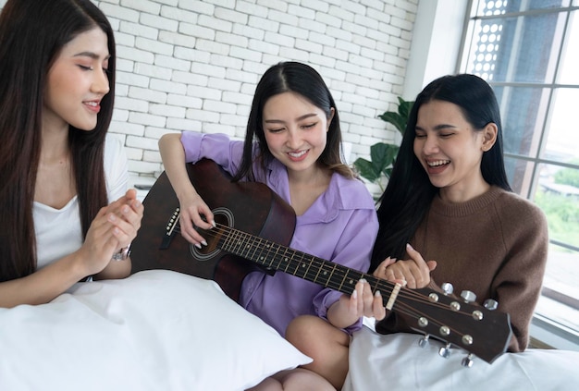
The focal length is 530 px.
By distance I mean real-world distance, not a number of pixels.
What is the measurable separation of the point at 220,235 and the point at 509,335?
0.92 m

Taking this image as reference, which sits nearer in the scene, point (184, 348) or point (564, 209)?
point (184, 348)

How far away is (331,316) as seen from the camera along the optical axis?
1.45 meters

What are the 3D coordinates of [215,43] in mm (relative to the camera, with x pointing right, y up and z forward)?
(-482, 982, 3447)

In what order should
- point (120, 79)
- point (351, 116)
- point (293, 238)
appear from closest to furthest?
point (293, 238), point (120, 79), point (351, 116)

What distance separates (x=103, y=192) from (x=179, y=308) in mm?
448

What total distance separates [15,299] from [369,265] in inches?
37.0

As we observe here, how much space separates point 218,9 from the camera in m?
3.40

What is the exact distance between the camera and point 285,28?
370cm

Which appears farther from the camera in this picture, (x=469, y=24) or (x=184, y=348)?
(x=469, y=24)

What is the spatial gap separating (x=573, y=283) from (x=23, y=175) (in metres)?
3.32

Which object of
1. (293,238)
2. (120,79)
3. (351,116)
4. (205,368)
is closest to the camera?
(205,368)

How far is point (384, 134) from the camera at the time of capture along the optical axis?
437cm

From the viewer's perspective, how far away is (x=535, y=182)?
3619mm

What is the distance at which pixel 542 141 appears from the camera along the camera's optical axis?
357 cm

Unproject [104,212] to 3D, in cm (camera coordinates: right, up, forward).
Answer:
(-40, -4, 115)

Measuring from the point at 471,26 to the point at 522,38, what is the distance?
1.67 ft

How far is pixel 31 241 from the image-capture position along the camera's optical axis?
4.04ft

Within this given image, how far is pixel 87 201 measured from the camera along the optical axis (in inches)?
53.1

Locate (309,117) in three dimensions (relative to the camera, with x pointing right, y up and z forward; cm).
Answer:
(6, 24, 164)

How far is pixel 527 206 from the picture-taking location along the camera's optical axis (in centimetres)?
150

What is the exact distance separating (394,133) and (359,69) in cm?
65

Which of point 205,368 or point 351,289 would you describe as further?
point 351,289
